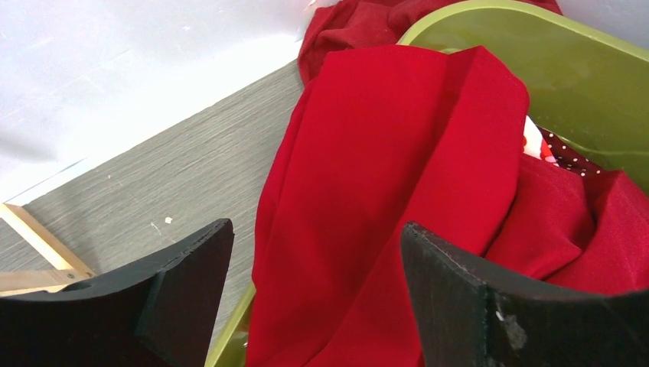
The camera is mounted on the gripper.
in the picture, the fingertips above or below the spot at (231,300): Above.
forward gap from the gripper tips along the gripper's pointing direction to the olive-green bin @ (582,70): 13.9 cm.
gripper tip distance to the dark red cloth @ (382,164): 6.1 cm.
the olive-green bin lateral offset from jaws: 19.8 cm to the right.
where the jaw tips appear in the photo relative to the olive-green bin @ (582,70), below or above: Below.
